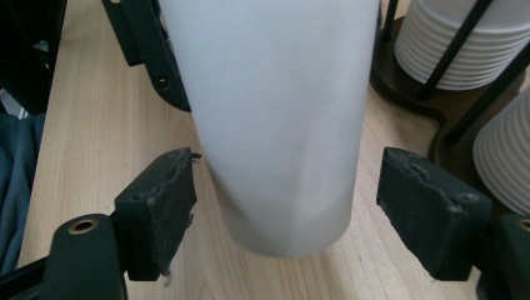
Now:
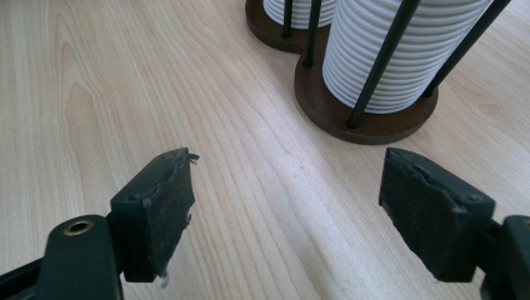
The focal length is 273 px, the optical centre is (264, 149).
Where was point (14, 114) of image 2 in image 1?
[124, 145]
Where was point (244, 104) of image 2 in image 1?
[364, 176]
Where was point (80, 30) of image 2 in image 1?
hidden
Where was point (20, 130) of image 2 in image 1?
[128, 164]
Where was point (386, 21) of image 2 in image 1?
out of view
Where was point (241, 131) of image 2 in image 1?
[361, 212]
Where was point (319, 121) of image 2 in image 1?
hidden
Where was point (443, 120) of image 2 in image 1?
out of view
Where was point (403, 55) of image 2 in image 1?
out of view
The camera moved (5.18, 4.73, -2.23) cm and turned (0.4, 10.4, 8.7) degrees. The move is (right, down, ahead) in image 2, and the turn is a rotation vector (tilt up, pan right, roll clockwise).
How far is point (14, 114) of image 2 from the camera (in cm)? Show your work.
Same point in image 1: (124, 145)
Lens distortion: small
With the camera's turn undone = (124, 145) rotated by (-0.4, -10.4, -8.7) degrees = (56, 174)
Parallax in y = 174 − 114 = 60 px
Pixels from centre = 174 − 149 = 25 px
Depth = (focal length × move down − pixels from centre × move ahead) ÷ parallax = (273 × 4.73 − 25 × (-2.23)) ÷ 60 = (1291.29 − (-55.75)) ÷ 60 = 1347.04 ÷ 60 = 22.5 cm
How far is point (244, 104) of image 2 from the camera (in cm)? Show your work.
Same point in image 1: (364, 176)
Lens distortion: small
With the camera's turn undone = (364, 176) rotated by (-0.4, -10.4, -8.7) degrees = (314, 166)
Parallax in x = 314 − 244 = 70 px
Pixels from centre = 314 − 264 = 50 px
Depth = (focal length × move right − pixels from centre × move ahead) ÷ parallax = (273 × 5.18 − 50 × (-2.23)) ÷ 70 = (1414.14 − (-111.5)) ÷ 70 = 1525.64 ÷ 70 = 21.8 cm
